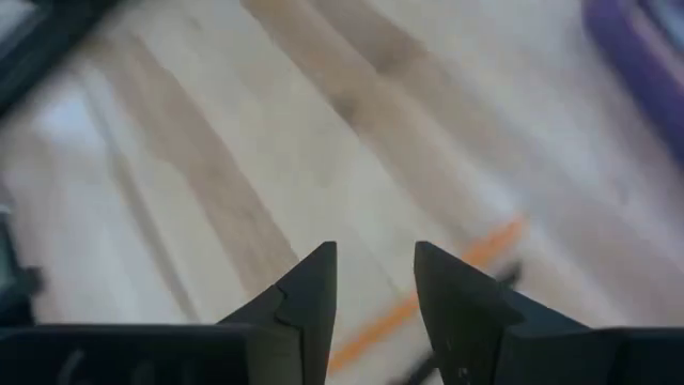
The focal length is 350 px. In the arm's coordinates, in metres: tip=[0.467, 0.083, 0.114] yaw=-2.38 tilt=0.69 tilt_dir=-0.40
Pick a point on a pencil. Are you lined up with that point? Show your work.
Pencil: at (398, 317)
Where the gripper would land if it went straight down: (421, 272)
Offset right in the picture ≈ -0.016 m
Offset up in the picture ≈ -0.027 m
Picture right, in the arm's axes = (cos(yaw), sin(yaw)) = (cos(-2.38), sin(-2.38)) = (-0.724, -0.690)
Picture up, in the arm's axes = (-sin(yaw), cos(yaw)) = (0.690, -0.724)
Move = offset right · picture right + offset up · picture up = -0.016 · (-0.724, -0.690) + (-0.027) · (0.690, -0.724) = (-0.007, 0.031) m
Goal = tip + move = (0.467, 0.083) + (-0.007, 0.031) = (0.460, 0.114) m
Length of the move = √((-0.007)² + 0.031²) = 0.032 m
Lined up (within 0.02 m)? 0.032 ≥ 0.02, so no
